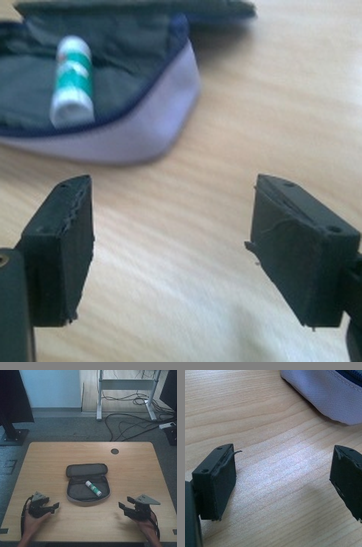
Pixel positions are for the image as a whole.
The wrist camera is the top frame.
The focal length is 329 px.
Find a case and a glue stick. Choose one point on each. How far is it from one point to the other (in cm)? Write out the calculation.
Case: at (128, 139), depth ~ 17.8 cm
Glue stick: at (71, 79), depth ~ 21.0 cm
Offset in the image plane ~ 5.8 cm
Depth offset = 21.0 - 17.8 = 3.2 cm
Distance = sqrt(offset in the image plane**2 + depth offset**2) = sqrt(5.8**2 + 3.2**2) = 6.6 cm
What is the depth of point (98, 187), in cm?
18.8
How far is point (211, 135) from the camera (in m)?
0.20
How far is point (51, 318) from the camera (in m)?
0.07
